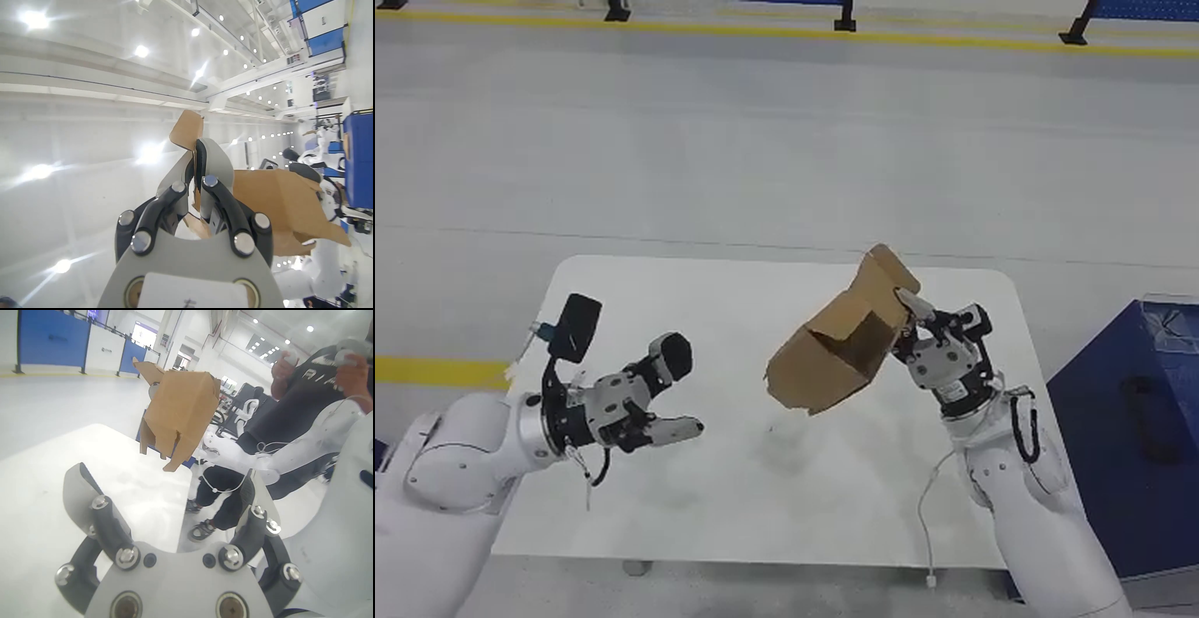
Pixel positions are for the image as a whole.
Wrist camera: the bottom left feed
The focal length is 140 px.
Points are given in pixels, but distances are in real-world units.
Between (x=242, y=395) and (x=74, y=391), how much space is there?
357.2cm

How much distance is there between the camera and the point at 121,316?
176.62 inches

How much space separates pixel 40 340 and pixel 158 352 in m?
4.078

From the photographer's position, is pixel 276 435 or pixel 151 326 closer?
pixel 276 435

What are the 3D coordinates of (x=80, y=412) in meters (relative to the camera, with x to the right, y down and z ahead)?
(-1.518, -0.775, 2.033)

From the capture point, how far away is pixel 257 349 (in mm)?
5630

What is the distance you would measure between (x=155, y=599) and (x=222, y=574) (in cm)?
2.7

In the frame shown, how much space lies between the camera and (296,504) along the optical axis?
2858mm

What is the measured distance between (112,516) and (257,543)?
0.240ft

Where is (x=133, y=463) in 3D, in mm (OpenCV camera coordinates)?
(-216, 0, 630)

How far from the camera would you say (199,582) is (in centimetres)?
5.0

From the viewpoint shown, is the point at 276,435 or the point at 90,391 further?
the point at 90,391

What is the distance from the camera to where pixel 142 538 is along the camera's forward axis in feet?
1.309

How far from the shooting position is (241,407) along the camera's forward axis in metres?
3.059

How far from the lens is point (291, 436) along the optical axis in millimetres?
593

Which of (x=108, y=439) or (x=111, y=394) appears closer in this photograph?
(x=108, y=439)

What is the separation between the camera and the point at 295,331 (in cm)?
428.6
